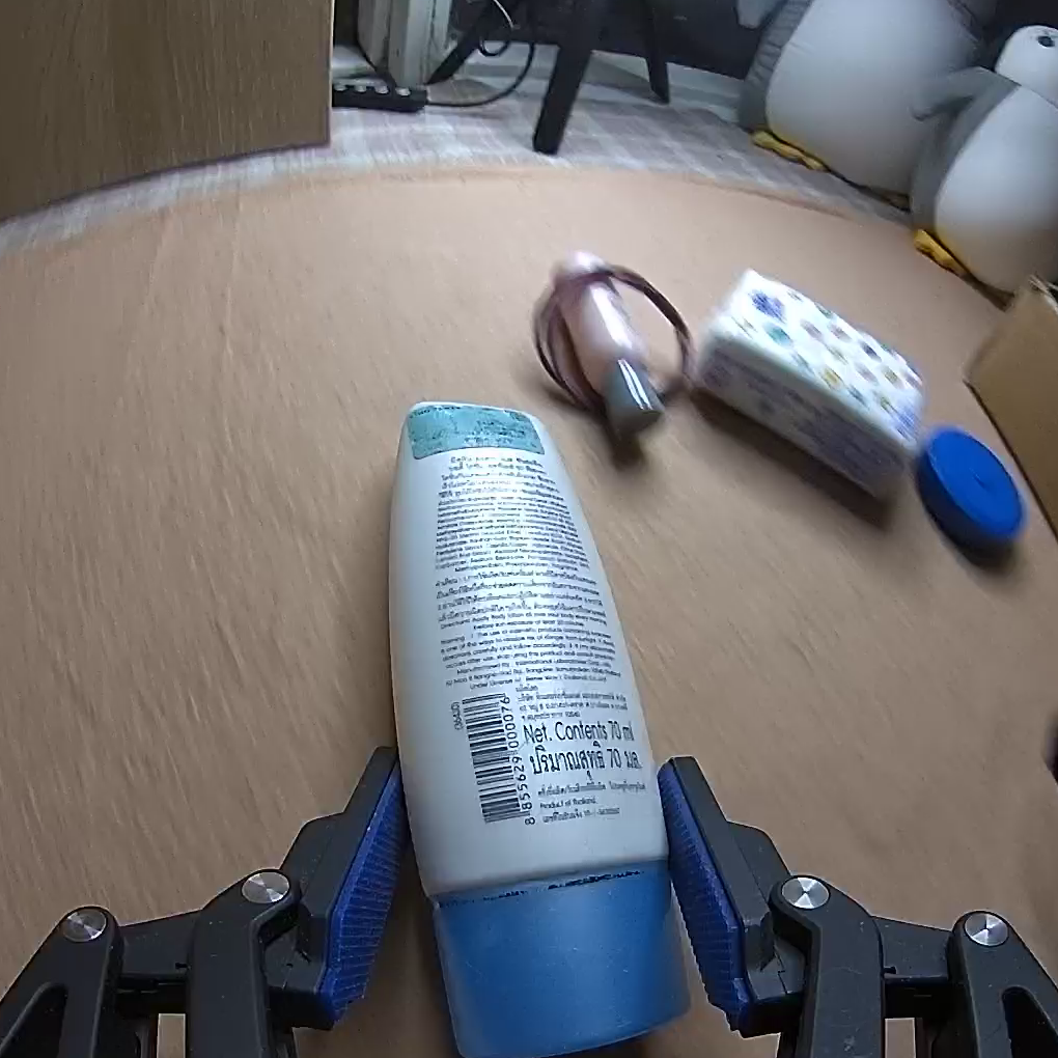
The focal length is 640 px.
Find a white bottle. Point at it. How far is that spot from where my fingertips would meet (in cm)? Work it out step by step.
Where the fingertips would meet: pixel (534, 766), depth: about 13.1 cm
White bottle: pixel (518, 707), depth: about 10.5 cm
Forward = object depth - fingertip depth = 10.5 - 13.1 = -2.6 cm
Right of the fingertips: about -0.3 cm
Down from the fingertips: about -1.7 cm
Straight-line distance = sqrt(forward^2 + right^2 + down^2) = sqrt((-2.6)^2 + (-0.3)^2 + (-1.7)^2) = 3.1 cm
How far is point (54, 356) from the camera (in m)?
0.165
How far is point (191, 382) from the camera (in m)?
0.167
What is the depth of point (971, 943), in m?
0.061
